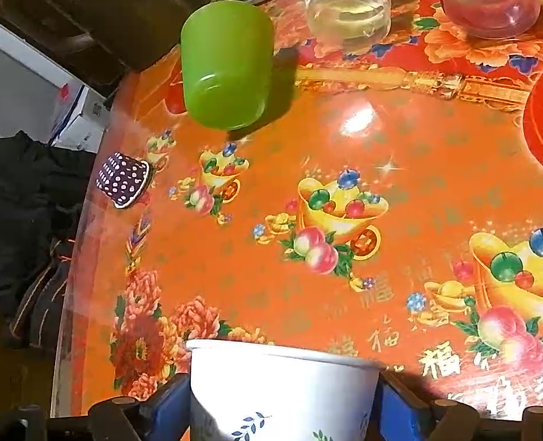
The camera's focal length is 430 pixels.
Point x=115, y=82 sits 124.7 centimeters from the camera.
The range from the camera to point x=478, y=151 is 18.5 centimeters.
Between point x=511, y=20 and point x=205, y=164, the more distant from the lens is point x=205, y=164.
